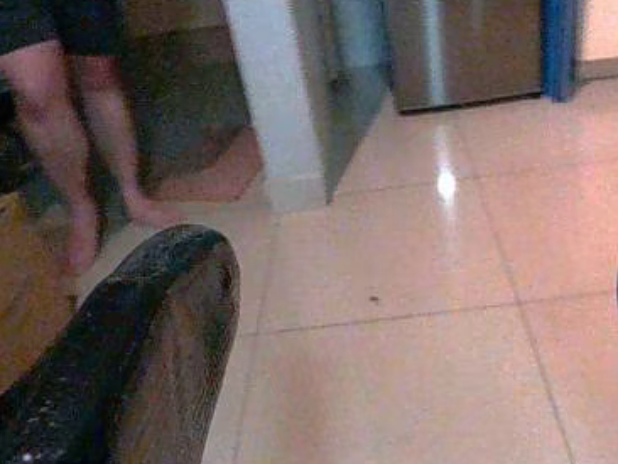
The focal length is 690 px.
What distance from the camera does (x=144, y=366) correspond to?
71 mm

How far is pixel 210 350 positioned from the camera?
9.5 centimetres

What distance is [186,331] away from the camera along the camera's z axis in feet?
0.28

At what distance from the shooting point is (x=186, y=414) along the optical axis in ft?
0.28

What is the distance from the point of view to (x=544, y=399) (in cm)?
105.9

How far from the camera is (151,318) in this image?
7.5 cm

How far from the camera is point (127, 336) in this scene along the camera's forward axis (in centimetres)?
7.2

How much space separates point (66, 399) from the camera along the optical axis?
6.6 centimetres

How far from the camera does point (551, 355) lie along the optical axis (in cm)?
113.4
